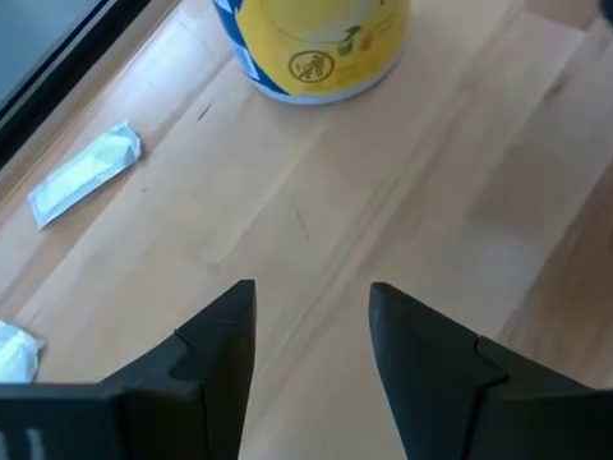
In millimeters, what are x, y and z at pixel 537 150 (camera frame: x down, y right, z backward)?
(-41, 119, -222)

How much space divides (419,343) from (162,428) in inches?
2.05

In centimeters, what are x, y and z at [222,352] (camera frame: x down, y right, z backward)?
(2.0, -1.4, -6.7)

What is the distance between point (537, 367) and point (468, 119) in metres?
0.19

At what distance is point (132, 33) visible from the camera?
0.30m

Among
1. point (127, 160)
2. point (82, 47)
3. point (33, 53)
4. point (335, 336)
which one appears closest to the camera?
point (335, 336)

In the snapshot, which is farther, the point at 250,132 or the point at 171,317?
the point at 250,132

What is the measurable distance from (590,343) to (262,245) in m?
0.16

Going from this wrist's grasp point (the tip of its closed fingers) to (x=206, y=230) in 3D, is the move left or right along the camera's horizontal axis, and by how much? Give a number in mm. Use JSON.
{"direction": "left", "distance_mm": 62}

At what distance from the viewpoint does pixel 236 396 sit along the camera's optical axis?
3.21 inches

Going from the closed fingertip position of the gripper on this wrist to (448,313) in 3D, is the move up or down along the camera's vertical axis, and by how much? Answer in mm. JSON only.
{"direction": "down", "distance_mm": 20}

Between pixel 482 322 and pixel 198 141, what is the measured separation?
0.19 meters

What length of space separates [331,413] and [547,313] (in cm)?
11.0

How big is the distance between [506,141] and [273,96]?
0.437 ft

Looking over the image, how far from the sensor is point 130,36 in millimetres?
301

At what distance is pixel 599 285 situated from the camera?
0.642 ft

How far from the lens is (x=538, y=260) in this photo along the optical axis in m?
0.20

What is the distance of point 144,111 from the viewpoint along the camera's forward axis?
0.906ft

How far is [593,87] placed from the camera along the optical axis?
228 millimetres

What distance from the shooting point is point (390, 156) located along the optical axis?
235 mm

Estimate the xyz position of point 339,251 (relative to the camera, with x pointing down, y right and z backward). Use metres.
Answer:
(0.011, 0.017, -0.222)

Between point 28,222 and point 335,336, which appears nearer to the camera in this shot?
point 335,336

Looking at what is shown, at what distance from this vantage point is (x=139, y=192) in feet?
0.84

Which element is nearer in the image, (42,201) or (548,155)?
(548,155)

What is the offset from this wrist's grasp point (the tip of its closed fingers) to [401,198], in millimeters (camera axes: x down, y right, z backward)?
(-37, 47, -116)

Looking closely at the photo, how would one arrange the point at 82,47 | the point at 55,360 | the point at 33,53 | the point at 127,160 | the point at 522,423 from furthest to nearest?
the point at 33,53 → the point at 82,47 → the point at 127,160 → the point at 55,360 → the point at 522,423

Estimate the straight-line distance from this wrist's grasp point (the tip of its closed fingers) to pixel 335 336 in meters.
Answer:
0.10
